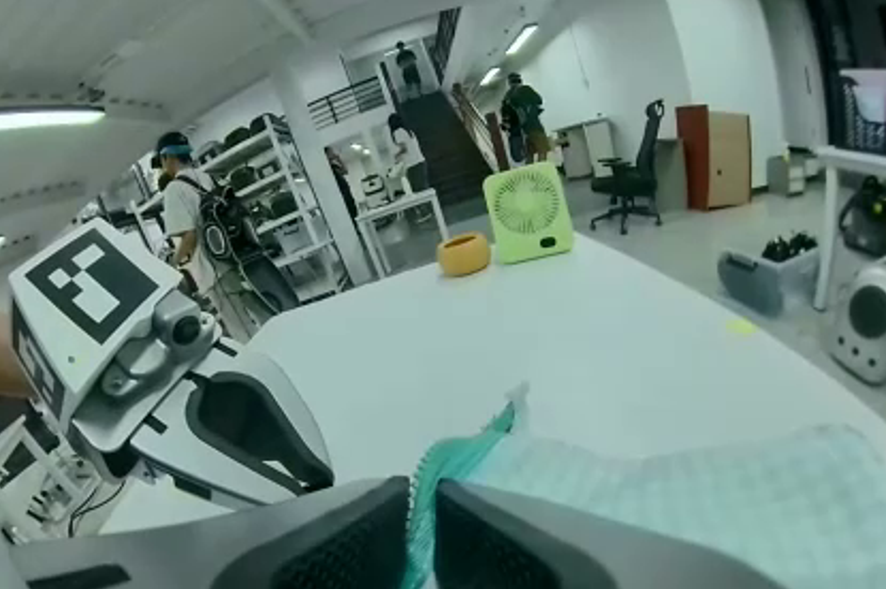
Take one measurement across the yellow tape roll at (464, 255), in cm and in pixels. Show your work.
Physical size ≈ 9.4 cm
Edges: (438, 261), (490, 248)
Size in the image = √((490 − 438)² + (261 − 248)²) = 54 px
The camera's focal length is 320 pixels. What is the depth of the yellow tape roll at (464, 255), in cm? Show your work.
Depth = focal length × physical size / size in the image = 320 × 9.4 / 54 = 55.7 cm
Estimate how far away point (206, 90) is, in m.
2.703
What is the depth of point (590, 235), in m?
2.669
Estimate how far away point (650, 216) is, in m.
2.587
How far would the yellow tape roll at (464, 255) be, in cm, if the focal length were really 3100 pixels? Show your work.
Depth = focal length × physical size / size in the image = 3100 × 9.4 / 54 = 539.6 cm
